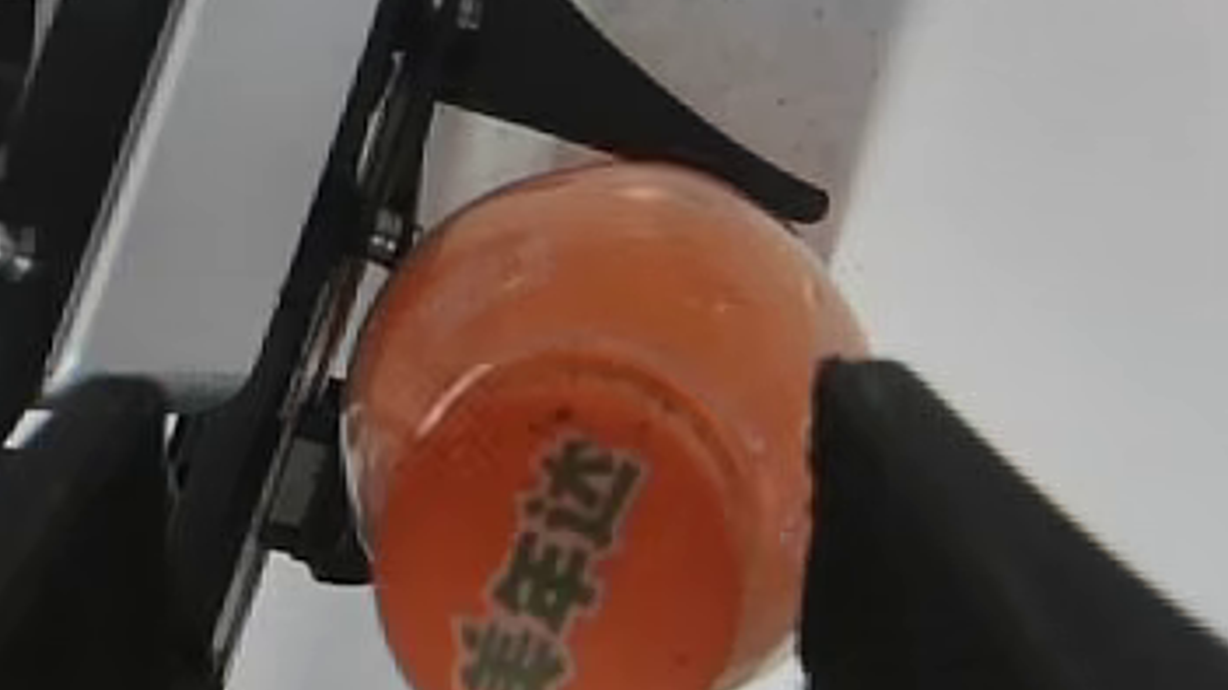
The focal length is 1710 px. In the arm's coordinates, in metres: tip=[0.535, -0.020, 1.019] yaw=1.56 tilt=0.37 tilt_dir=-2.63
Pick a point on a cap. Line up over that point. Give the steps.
Cap: pixel (589, 579)
Where the gripper would land: (560, 371)
Error right in the image ≈ 0.002 m
Error up in the image ≈ -0.018 m
Image right, in the arm's axes = (cos(yaw), sin(yaw)) = (cos(1.56), sin(1.56)) = (0.011, 1.000)
Image up, in the arm's axes = (-sin(yaw), cos(yaw)) = (-1.000, 0.011)
Move = error right · image right + error up · image up = 0.002 · (0.011, 1.000) + (-0.018) · (-1.000, 0.011) = (0.018, 0.002) m
Target = tip + move = (0.535, -0.020) + (0.018, 0.002) = (0.553, -0.018) m
Length of the move = √(0.018² + 0.002²) = 0.018 m
Already lined up (within 0.02 m)? 0.018 < 0.02, so yes
